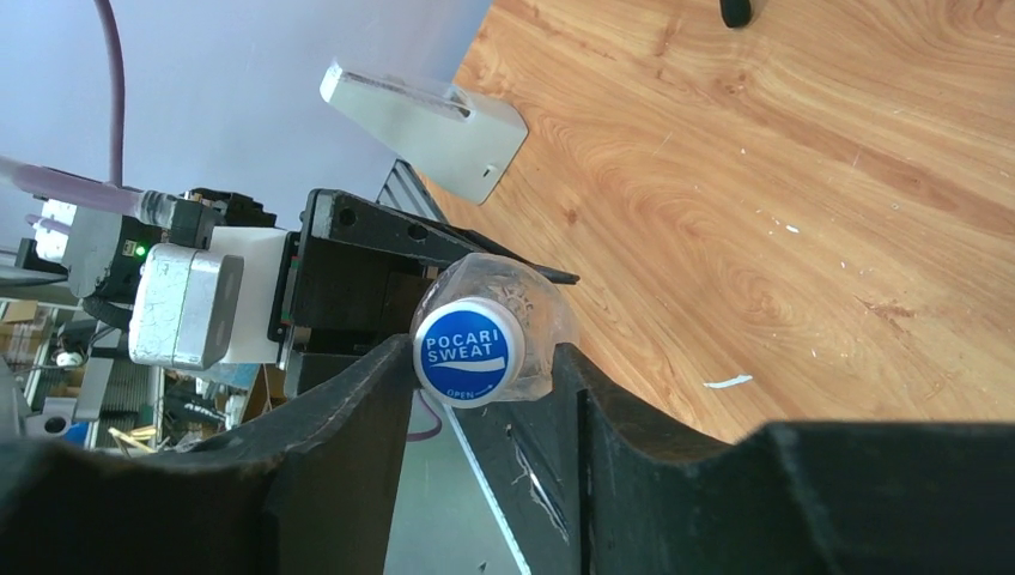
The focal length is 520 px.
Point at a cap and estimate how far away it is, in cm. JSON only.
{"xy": [470, 336], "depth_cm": 13.3}
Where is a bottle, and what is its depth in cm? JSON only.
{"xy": [494, 316], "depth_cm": 13.2}
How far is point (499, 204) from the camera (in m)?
0.570
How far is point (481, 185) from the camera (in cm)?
57.7
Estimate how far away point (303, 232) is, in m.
0.217
